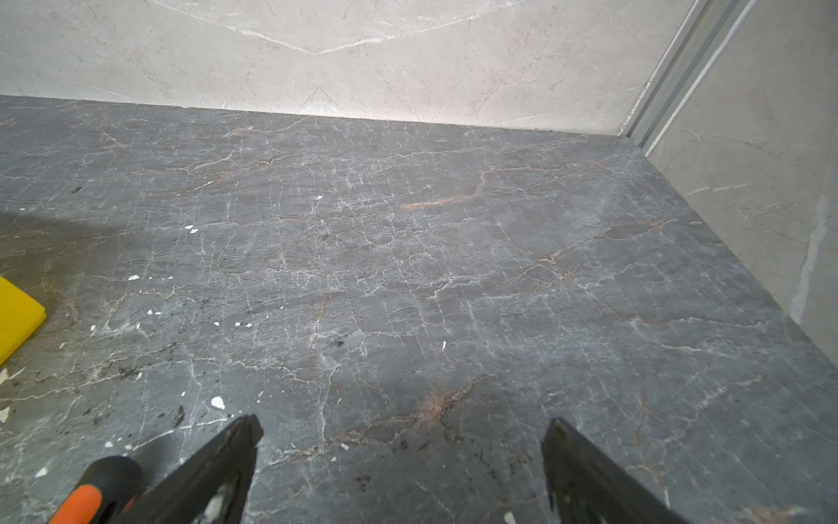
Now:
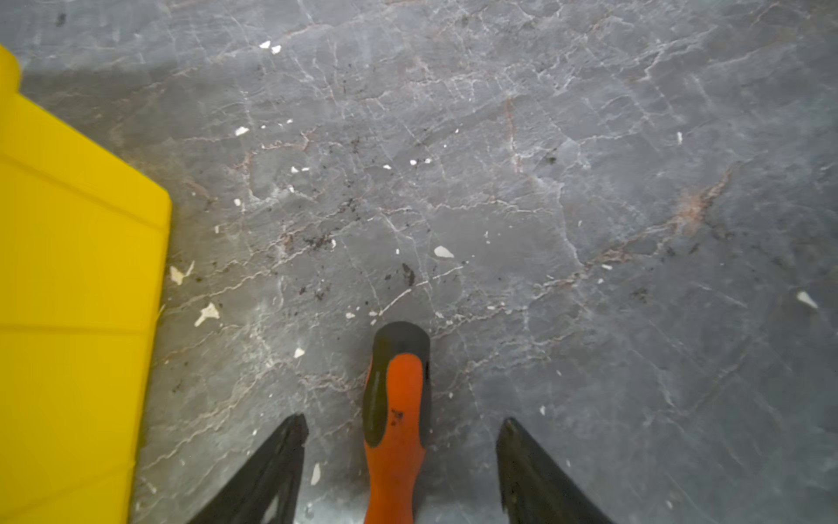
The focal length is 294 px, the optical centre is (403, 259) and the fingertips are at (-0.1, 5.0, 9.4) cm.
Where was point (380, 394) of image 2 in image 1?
out of view
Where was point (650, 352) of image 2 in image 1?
out of view
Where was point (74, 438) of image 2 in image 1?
out of view
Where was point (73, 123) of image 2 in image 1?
[29, 251]
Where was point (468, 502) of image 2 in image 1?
out of view
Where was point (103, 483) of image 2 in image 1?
out of view
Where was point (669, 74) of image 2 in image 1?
[451, 297]
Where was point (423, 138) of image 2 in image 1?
[254, 308]
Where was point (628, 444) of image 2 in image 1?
out of view
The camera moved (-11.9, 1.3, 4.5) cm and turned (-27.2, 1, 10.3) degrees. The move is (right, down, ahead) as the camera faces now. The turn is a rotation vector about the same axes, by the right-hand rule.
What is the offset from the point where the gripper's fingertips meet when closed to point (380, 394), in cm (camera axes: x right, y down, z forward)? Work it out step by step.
Match in image 1: out of view, so can't triangulate
Depth ≈ 10.5 cm
Right of the camera ≈ -0.8 cm
Down from the camera ≈ 4.5 cm
Offset = (right, down, depth) − fingertips = (-0.8, 4.5, 10.5) − (-0.1, 5.0, 9.4) = (-0.7, -0.5, 1.1) cm
Between the fingers? maybe
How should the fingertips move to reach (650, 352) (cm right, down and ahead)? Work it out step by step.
Match in image 1: out of view, so can't triangulate
Depth ≈ 12.7 cm
Right of the camera ≈ 10.7 cm
Down from the camera ≈ 3.8 cm
Offset = (right, down, depth) − fingertips = (10.7, 3.8, 12.7) − (-0.1, 5.0, 9.4) = (10.8, -1.2, 3.3) cm
Between the fingers? no
